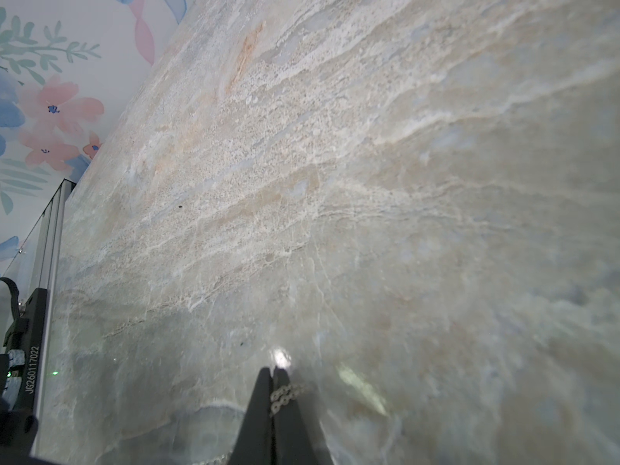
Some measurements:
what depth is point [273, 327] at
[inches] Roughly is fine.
Seen from the camera, point [273, 327] lies at a depth of 4 inches.
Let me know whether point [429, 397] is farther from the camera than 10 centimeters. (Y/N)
N.
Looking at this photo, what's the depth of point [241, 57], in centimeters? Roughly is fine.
Seen from the camera, point [241, 57] lies at a depth of 20 centimeters.
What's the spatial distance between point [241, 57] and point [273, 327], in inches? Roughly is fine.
Going straight from point [241, 57] to point [273, 327] covers 8 inches.
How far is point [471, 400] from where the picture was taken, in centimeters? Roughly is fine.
The estimated depth of point [471, 400] from the camera is 8 centimeters.
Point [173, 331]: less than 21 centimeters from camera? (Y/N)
Y.
